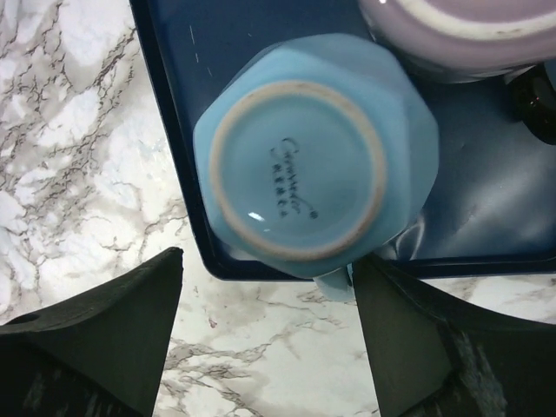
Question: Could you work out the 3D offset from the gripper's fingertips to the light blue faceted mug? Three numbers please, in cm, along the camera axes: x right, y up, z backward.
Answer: (1.6, 3.6, 6.1)

